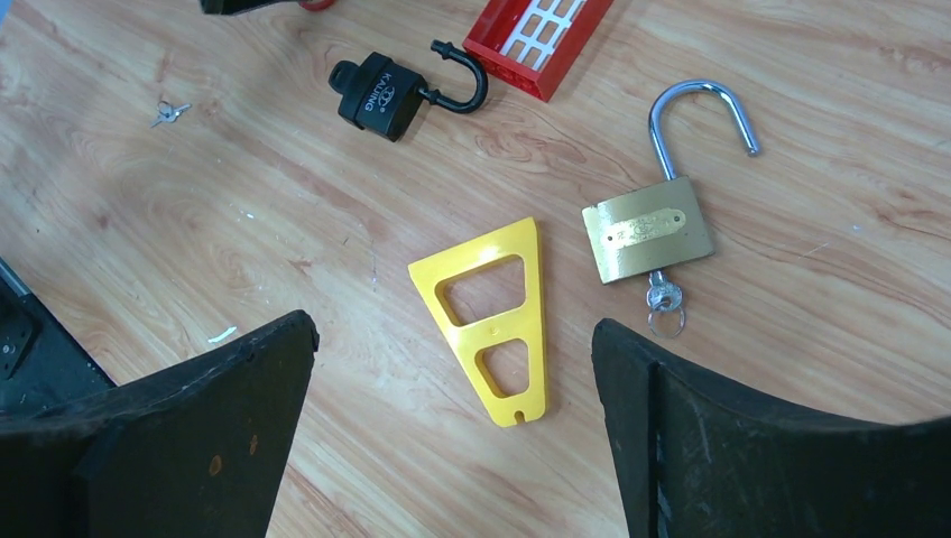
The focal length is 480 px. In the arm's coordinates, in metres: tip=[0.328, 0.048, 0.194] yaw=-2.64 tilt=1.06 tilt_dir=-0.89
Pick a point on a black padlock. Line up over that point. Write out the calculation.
Black padlock: at (385, 90)
Going straight down, the gripper lands at: (547, 333)
Error right in the picture ≈ -0.111 m
Error up in the picture ≈ 0.180 m
Picture right, in the arm's axes = (cos(yaw), sin(yaw)) = (cos(-2.64), sin(-2.64)) = (-0.877, -0.481)
Picture up, in the arm's axes = (-sin(yaw), cos(yaw)) = (0.481, -0.877)
Move = error right × picture right + error up × picture up = -0.111 × (-0.877, -0.481) + 0.180 × (0.481, -0.877) = (0.184, -0.104) m
Goal = tip + move = (0.328, 0.048) + (0.184, -0.104) = (0.512, -0.056) m
Distance to move = √(0.184² + (-0.104)²) = 0.211 m
Lined up to begin with (within 0.02 m)? 0.211 ≥ 0.02, so no
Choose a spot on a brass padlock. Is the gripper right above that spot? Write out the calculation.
Brass padlock: at (648, 234)
Going straight down, the gripper lands at: (547, 333)
Error right in the picture ≈ 0.065 m
Error up in the picture ≈ 0.058 m
Picture right, in the arm's axes = (cos(yaw), sin(yaw)) = (cos(-2.64), sin(-2.64)) = (-0.877, -0.481)
Picture up, in the arm's axes = (-sin(yaw), cos(yaw)) = (0.481, -0.877)
Move = error right × picture right + error up × picture up = 0.065 × (-0.877, -0.481) + 0.058 × (0.481, -0.877) = (-0.029, -0.082) m
Goal = tip + move = (0.328, 0.048) + (-0.029, -0.082) = (0.299, -0.034) m
Distance to move = √((-0.029)² + (-0.082)²) = 0.087 m
Lined up (within 0.02 m)? 0.087 ≥ 0.02, so no
